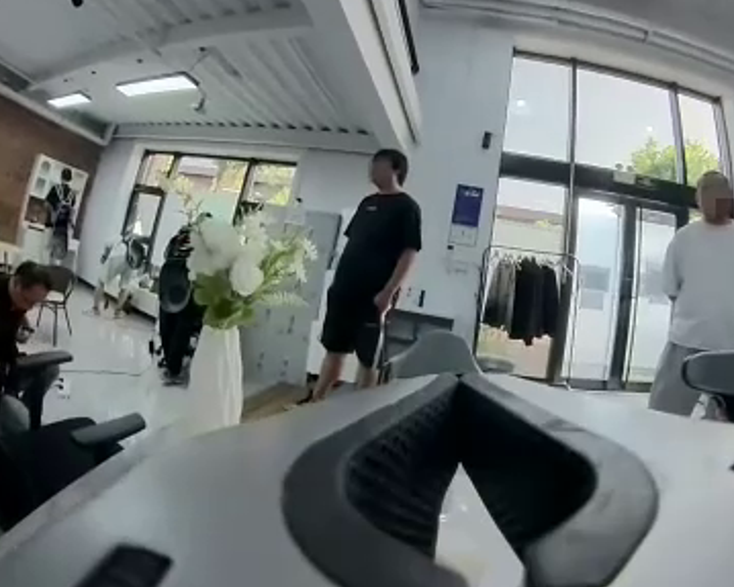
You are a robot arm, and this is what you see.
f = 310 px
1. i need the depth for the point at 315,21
138.5 centimeters from the camera.
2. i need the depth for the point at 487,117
300.7 centimeters from the camera.
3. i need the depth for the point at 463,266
311.5 centimeters from the camera.
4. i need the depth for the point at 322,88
256.9 centimeters from the camera.
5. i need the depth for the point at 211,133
402.3 centimeters from the camera.
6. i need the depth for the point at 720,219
85.2 centimeters from the camera.
